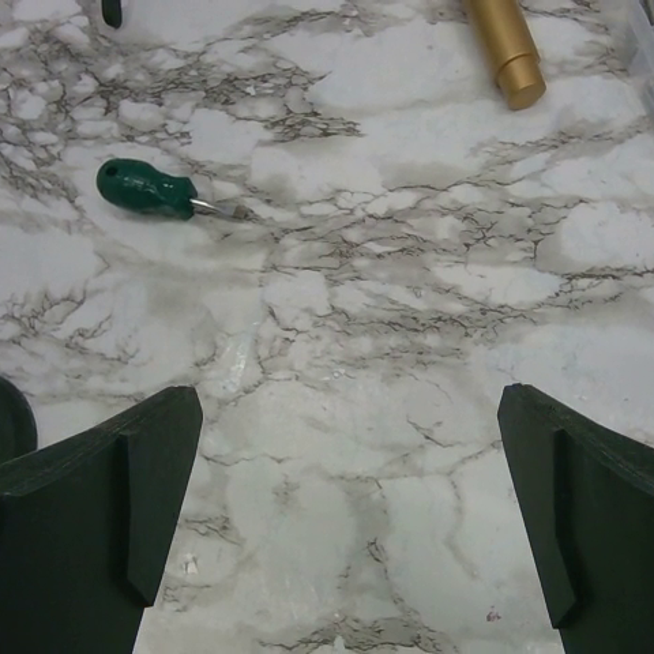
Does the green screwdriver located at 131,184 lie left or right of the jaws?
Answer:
left
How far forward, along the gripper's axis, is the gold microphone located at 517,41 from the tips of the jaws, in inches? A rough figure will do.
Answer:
11 inches
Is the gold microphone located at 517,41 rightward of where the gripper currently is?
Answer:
yes
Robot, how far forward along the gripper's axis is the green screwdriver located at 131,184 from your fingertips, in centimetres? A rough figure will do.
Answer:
21 centimetres
